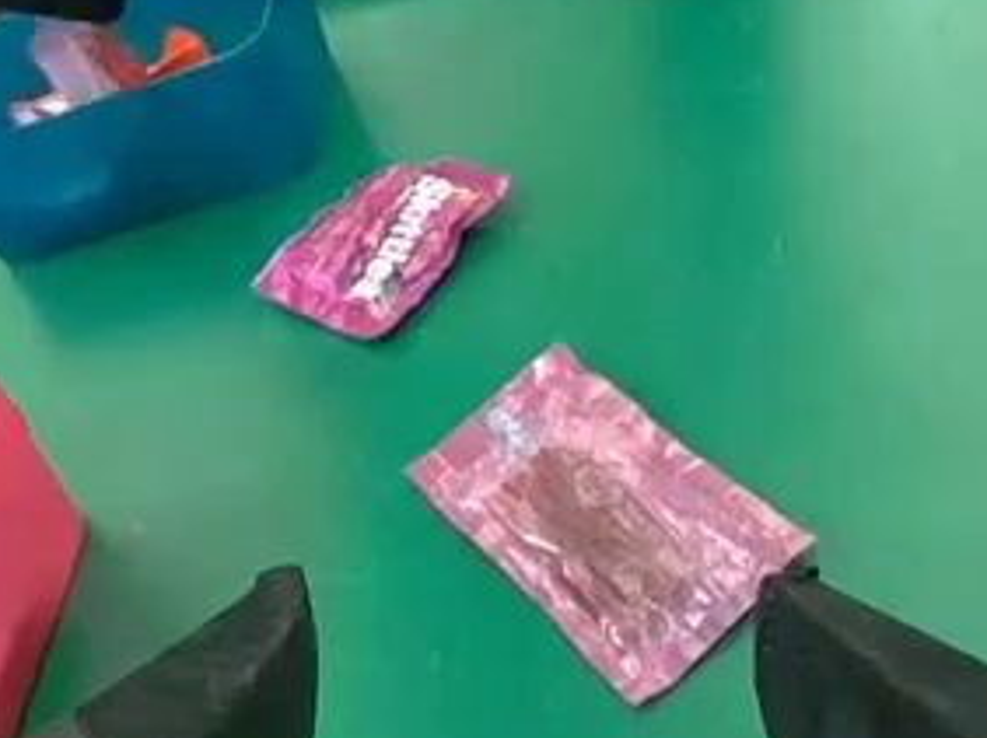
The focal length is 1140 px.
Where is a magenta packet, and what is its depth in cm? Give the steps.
Pixel: (383, 239)
Opposite edges: (308, 319), (464, 163)
Size in the image = √((464 - 308)² + (319 - 163)²) = 221 px
Physical size ≈ 8.7 cm
Depth = focal length · physical size / size in the image = 1140 · 8.7 / 221 = 44.9 cm
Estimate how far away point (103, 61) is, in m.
0.537
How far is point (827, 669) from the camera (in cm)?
8.9
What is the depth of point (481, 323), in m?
0.394
